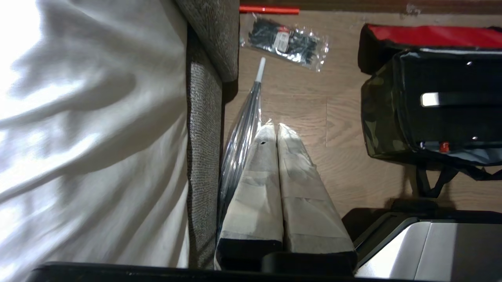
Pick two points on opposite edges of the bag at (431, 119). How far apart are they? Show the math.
Physical size ≈ 32.7 cm
Opposite edges: (431, 48), (431, 197)
Apparent size = 197 - 48 = 149 px
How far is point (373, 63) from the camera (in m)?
0.623
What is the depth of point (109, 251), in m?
0.172
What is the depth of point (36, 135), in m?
0.125
